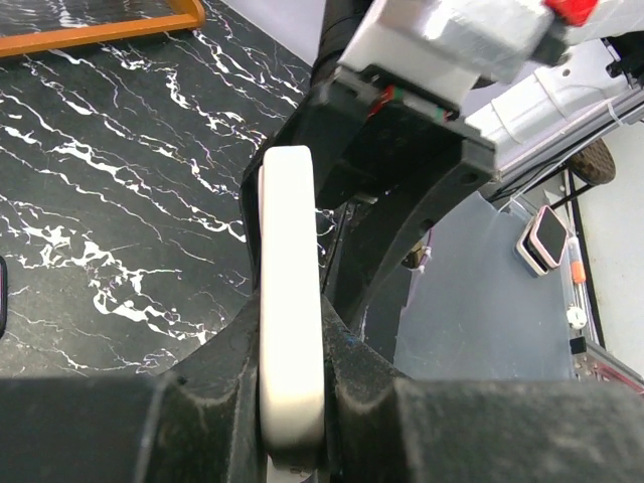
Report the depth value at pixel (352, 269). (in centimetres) 24.5 centimetres
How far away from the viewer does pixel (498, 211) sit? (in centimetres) 87.8 centimetres
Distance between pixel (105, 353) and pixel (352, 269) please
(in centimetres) 25.8 centimetres
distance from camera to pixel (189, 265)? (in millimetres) 456 millimetres
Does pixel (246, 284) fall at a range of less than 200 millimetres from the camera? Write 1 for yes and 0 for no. 0
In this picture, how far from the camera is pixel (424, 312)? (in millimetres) 626 millimetres
